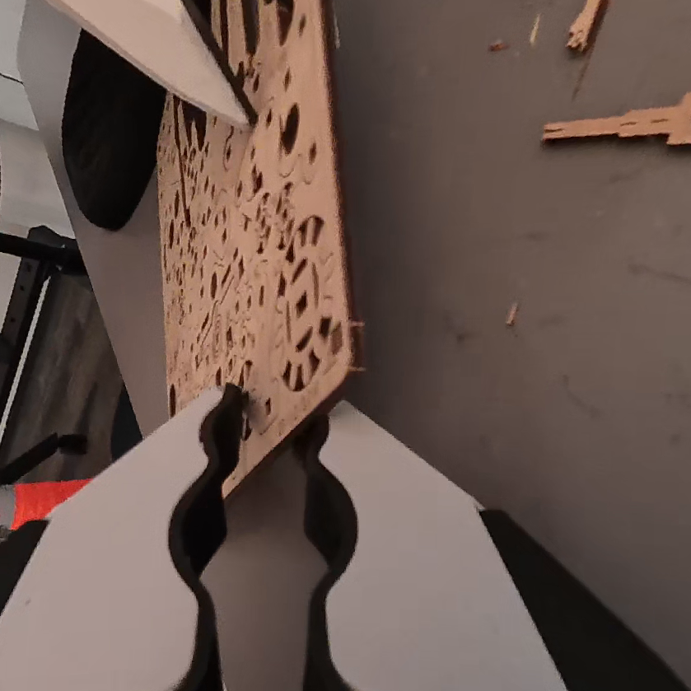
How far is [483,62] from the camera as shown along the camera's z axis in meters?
0.162

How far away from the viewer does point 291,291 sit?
0.127 meters

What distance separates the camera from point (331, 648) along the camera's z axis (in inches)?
2.79

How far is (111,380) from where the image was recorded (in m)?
2.353

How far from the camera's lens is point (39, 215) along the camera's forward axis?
8.725ft

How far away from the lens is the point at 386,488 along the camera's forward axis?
0.328ft

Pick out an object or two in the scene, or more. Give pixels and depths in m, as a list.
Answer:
- sheet (273,252): 0.137 m

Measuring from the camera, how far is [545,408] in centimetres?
13.0
